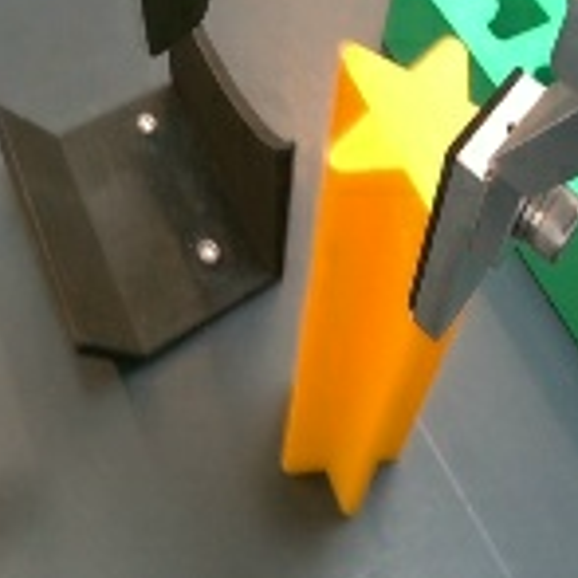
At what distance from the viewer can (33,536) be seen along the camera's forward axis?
24.8 cm

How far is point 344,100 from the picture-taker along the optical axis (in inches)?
6.52

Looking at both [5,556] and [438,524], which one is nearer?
[5,556]

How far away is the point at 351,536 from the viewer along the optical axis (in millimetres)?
260

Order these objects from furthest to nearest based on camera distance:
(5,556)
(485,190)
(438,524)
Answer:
(438,524)
(5,556)
(485,190)

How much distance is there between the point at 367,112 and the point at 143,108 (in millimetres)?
218

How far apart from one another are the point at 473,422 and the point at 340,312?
0.126 metres

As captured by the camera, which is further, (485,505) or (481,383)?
(481,383)

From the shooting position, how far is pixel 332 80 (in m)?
0.375

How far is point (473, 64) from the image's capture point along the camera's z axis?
32.3cm

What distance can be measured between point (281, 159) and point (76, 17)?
0.672 feet

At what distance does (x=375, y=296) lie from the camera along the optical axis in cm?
18.3

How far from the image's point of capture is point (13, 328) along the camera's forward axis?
0.287m

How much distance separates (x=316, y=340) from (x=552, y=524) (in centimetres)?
14.0

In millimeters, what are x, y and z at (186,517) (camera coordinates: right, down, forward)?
(-43, 72, 258)

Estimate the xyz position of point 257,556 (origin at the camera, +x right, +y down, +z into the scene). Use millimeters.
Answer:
(-13, 82, 254)

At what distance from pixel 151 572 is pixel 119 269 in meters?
0.109

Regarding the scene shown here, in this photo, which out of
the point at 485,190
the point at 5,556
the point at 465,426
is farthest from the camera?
the point at 465,426

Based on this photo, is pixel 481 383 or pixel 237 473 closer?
pixel 237 473

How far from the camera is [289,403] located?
0.283 meters

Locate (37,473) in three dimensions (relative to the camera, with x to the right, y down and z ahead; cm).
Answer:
(-10.8, 5.9, 25.9)

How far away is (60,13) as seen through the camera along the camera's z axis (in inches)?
15.07

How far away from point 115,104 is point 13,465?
0.551 ft
